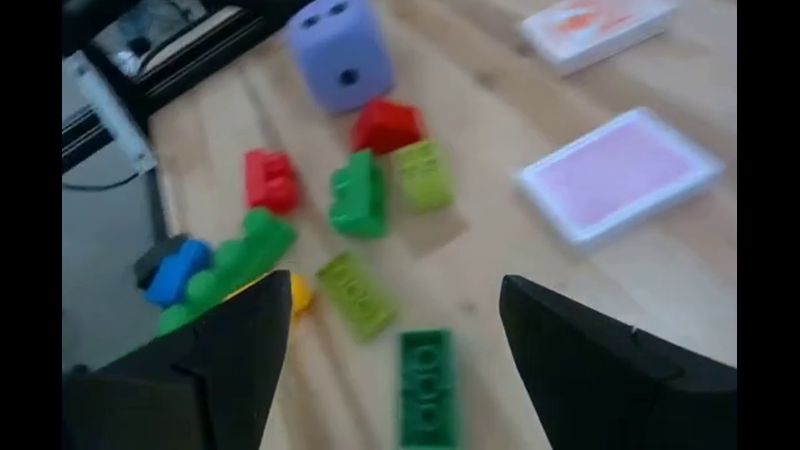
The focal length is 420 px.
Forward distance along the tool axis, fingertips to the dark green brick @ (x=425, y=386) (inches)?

3.7in.

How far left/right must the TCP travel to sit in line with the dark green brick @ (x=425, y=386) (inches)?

1.1in to the right.

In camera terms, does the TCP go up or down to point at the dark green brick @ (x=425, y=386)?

Down.

